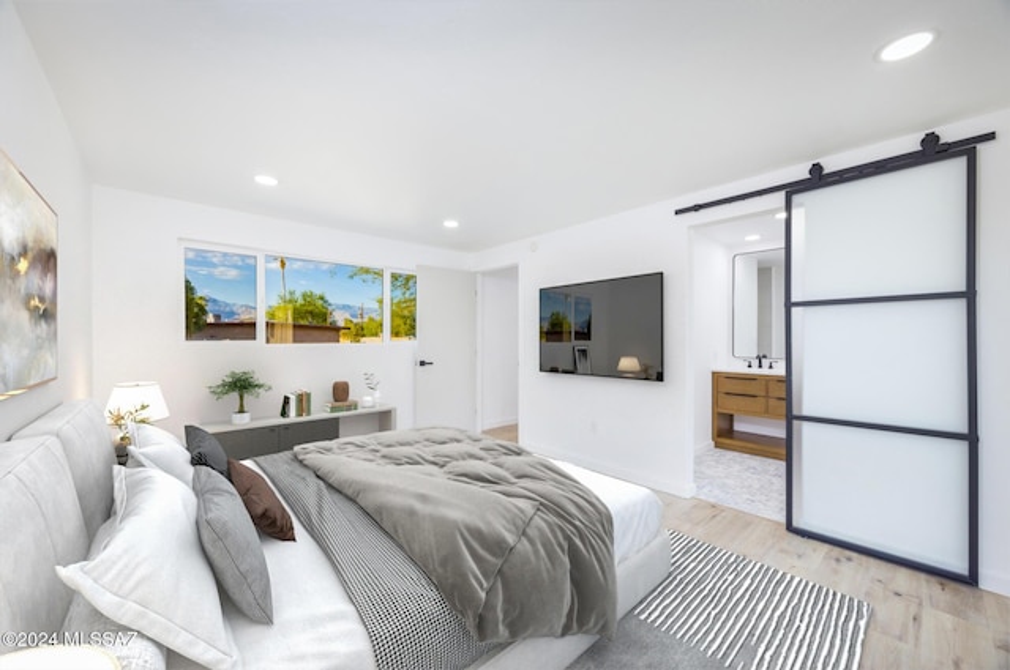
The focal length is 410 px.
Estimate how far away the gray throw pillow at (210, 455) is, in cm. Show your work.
Opposite edges: (185, 426), (229, 478)
Actual span ≈ 30.8 cm
Span in the image = sqrt((229 - 185)^2 + (478 - 426)^2) = 68 px
Distance = focal length * actual span / span in the image = 410 * 30.8 / 68 = 185.7 cm
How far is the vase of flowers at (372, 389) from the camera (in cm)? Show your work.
Opposite edges: (371, 372), (372, 406)
Actual span ≈ 38.7 cm
Span in the image = sqrt((372 - 371)^2 + (406 - 372)^2) = 34 px
Distance = focal length * actual span / span in the image = 410 * 38.7 / 34 = 466.7 cm
